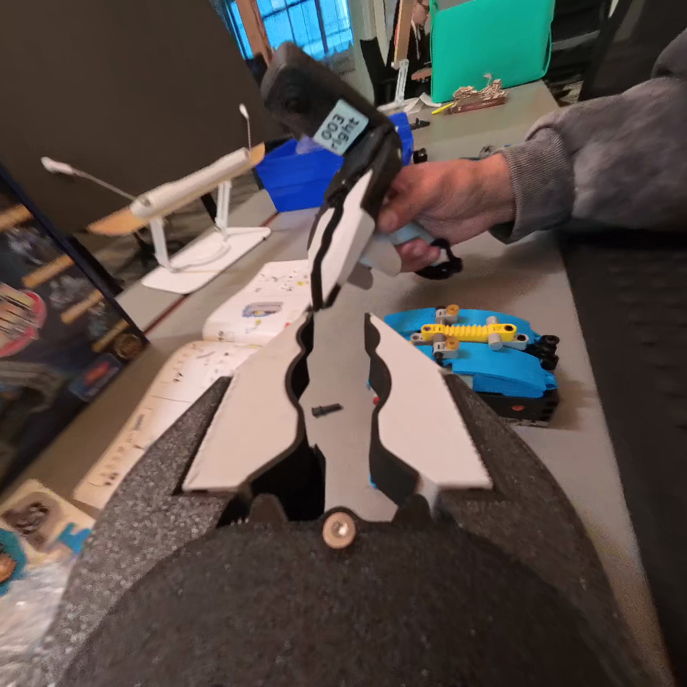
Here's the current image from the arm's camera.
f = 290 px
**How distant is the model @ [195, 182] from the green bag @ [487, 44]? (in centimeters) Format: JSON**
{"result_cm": 127.7}

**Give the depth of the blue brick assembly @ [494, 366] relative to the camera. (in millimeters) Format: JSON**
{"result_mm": 171}

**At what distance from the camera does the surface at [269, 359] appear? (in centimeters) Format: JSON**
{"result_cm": 10.0}

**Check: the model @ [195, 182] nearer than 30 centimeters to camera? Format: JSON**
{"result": false}

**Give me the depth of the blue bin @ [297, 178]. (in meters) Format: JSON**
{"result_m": 0.581}

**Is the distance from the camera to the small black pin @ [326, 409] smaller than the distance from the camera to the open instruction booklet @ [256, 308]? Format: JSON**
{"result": true}

